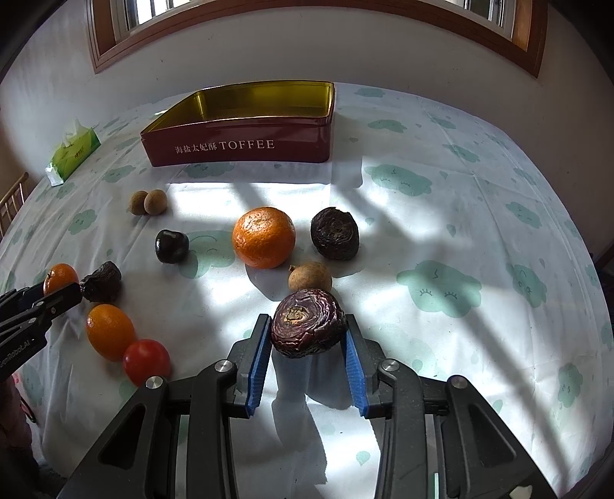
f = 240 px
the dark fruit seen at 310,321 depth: 0.101 m
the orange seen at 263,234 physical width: 0.040 m
